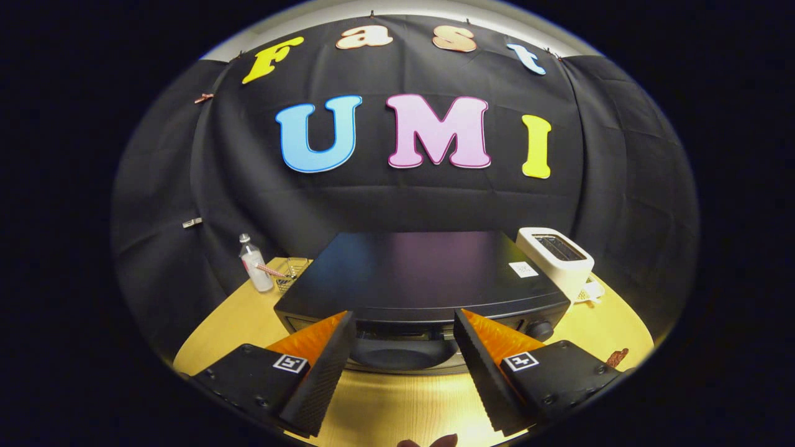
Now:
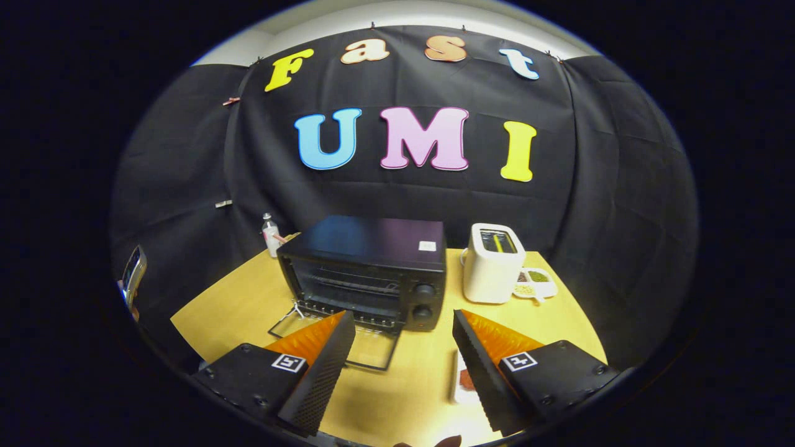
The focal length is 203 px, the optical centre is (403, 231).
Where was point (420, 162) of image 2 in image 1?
[437, 159]
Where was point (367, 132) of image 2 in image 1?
[369, 124]
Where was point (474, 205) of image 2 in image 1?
[499, 208]
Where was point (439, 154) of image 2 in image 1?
[459, 150]
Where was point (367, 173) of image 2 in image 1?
[370, 175]
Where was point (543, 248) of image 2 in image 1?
hidden
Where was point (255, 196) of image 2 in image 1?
[229, 211]
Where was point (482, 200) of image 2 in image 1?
[507, 201]
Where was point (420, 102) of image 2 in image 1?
[433, 90]
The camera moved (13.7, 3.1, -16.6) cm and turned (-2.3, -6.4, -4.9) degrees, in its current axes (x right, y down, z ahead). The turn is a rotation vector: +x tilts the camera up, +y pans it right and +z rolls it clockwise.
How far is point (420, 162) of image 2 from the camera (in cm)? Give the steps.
Match in image 1: (437, 159)
Lens distortion: too large to triangulate
Depth by eye ≈ 76.2 cm
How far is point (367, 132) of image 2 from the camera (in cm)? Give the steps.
Match in image 1: (369, 124)
Lens distortion: too large to triangulate
Depth by eye ≈ 72.8 cm
